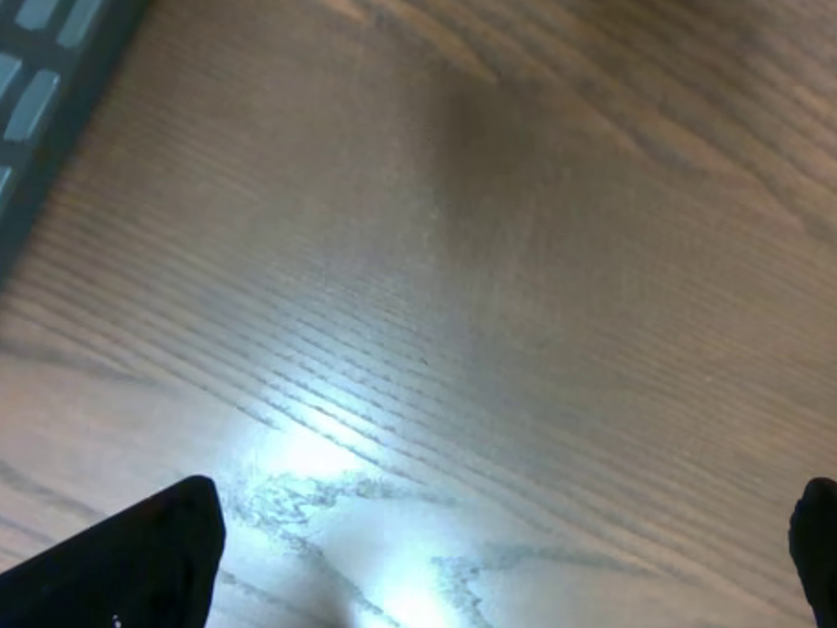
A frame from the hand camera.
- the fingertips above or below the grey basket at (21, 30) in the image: Below
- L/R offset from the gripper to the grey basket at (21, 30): 14.6 cm left
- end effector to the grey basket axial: 12.4 cm
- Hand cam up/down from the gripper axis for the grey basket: Up
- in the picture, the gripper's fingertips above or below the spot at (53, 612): Above
